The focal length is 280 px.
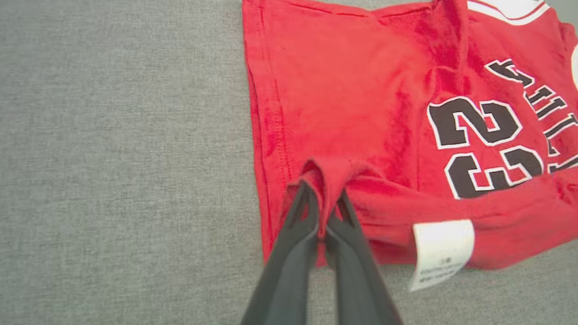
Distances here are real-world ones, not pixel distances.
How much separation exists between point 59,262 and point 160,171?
6.7 cm

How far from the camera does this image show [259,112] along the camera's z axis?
19.1 cm

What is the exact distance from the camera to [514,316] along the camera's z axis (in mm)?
166

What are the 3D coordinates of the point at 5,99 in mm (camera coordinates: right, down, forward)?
(-175, -39, 180)

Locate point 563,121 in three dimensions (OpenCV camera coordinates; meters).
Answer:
(0.238, -0.036, 0.218)

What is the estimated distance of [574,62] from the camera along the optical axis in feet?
0.809

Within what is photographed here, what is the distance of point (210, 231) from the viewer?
0.163m

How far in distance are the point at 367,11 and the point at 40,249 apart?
294mm

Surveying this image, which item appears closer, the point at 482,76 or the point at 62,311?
the point at 62,311

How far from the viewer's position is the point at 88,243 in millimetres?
153

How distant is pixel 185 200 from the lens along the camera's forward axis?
0.549 feet

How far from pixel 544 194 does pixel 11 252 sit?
323 mm

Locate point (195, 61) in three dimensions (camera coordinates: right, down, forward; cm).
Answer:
(-6.6, -7.2, 20.8)

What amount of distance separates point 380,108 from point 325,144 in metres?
0.058

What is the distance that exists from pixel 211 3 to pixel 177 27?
3.7 centimetres

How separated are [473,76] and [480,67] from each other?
1.3 centimetres

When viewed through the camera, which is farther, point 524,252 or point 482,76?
point 482,76

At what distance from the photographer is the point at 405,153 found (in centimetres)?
19.4

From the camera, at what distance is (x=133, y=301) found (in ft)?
0.478

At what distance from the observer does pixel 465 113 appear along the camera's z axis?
216mm
